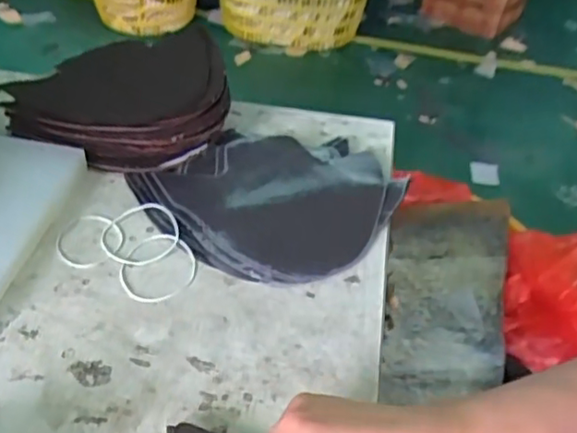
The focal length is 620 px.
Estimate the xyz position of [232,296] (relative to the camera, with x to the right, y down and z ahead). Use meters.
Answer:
(-0.042, 0.059, 0.457)

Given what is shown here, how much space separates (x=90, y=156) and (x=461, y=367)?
0.57 meters

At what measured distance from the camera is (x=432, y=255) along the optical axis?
1.13 m

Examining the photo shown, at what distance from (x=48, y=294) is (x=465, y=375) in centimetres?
58.5

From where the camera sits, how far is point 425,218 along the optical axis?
3.947 ft

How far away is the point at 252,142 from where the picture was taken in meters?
0.59

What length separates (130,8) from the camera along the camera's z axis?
2375mm

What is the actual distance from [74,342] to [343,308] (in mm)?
191

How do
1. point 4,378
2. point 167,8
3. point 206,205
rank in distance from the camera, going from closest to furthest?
point 4,378 < point 206,205 < point 167,8

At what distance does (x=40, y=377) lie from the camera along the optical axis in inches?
15.61

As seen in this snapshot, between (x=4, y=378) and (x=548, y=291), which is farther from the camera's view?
(x=548, y=291)

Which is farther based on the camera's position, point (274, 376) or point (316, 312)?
point (316, 312)

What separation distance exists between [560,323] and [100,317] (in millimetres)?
730

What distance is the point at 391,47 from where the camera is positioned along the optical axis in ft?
8.67

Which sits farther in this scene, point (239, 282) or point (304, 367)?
point (239, 282)

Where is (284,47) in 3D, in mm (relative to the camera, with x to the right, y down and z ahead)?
(-16, -662, 2455)

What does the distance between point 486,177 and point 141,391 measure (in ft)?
5.77

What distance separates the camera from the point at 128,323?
433 millimetres

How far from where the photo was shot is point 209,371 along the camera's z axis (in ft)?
1.34

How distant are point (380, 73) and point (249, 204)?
2145mm

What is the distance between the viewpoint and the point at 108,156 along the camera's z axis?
1.804 ft

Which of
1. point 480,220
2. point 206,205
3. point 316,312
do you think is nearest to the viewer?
point 316,312

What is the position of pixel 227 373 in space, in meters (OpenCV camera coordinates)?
(-0.040, 0.103, 0.408)
